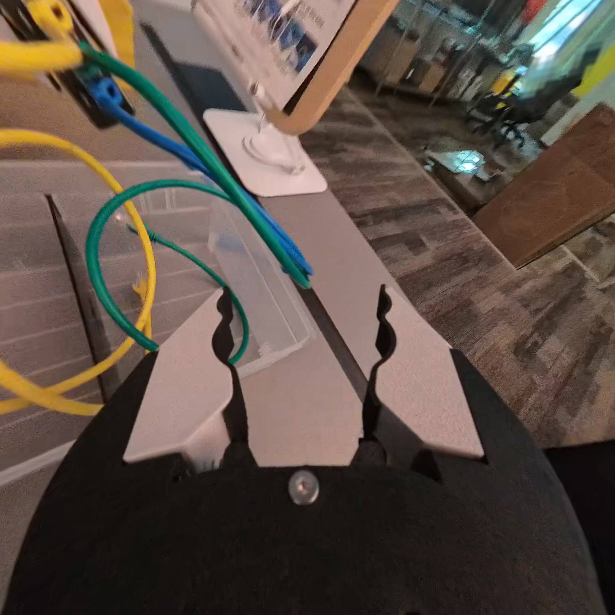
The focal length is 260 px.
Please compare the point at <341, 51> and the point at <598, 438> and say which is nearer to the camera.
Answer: the point at <341, 51>
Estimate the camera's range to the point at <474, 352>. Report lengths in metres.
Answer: 1.49 metres
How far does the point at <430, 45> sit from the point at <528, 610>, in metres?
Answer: 4.80 metres
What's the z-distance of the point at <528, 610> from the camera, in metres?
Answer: 0.04 metres
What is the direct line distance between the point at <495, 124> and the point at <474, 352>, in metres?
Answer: 4.34 metres
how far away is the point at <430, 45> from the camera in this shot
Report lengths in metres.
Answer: 3.19 metres
